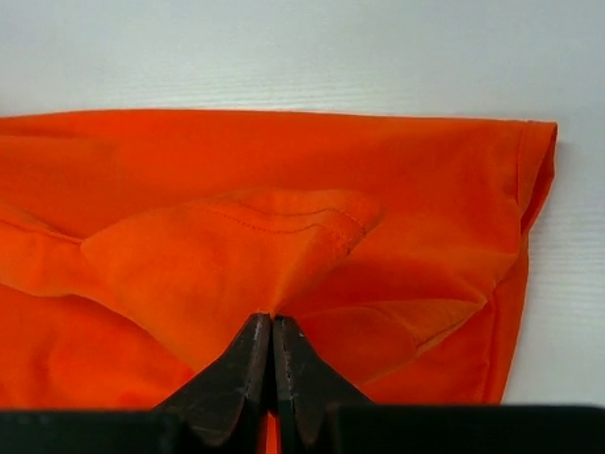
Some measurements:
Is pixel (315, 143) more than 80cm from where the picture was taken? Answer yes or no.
No.

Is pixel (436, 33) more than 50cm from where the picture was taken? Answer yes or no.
No.

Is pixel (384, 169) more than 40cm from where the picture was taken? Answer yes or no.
No.

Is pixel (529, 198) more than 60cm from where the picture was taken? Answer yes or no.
No.

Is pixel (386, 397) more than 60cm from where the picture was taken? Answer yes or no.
No.

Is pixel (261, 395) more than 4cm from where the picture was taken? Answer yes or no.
Yes.

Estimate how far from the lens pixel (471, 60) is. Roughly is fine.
Approximately 32cm.

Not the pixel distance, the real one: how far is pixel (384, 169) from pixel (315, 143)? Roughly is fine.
~5cm

